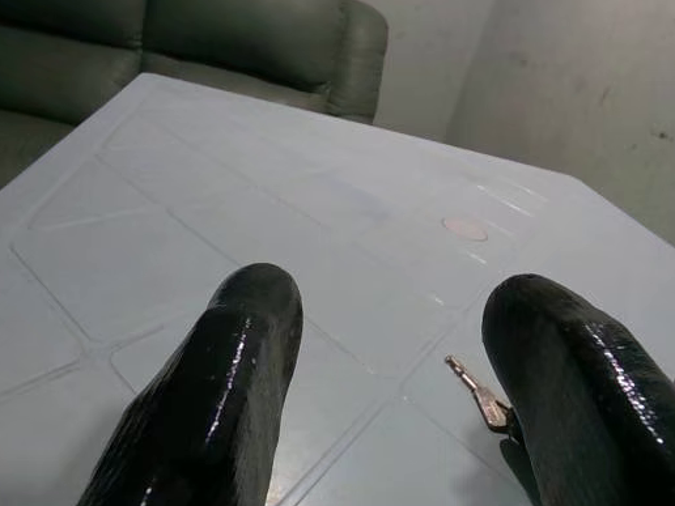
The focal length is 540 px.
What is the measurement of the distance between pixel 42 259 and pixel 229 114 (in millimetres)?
454

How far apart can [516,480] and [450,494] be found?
3.8 cm

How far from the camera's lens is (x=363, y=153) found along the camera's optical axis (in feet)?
2.35

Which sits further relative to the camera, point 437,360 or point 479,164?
point 479,164

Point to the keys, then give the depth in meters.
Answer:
[475,392], 0.295 meters

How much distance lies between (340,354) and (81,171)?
26.6 cm

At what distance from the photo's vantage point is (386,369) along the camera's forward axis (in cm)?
29.5

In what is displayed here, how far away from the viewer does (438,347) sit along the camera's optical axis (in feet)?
1.07

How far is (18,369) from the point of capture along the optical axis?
0.23 metres

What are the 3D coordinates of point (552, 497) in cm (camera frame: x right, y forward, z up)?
(3.2, 7.8, -3.6)

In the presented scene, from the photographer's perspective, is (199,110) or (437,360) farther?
(199,110)

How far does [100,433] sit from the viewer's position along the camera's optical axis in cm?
21.0

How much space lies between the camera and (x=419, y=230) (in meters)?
0.51

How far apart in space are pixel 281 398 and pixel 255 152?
525 millimetres

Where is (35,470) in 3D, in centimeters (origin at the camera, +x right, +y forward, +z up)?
(-10.5, 18.9, -7.6)

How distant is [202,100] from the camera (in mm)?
745

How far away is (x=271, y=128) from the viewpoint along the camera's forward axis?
0.71 metres

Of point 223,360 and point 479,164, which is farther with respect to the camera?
point 479,164
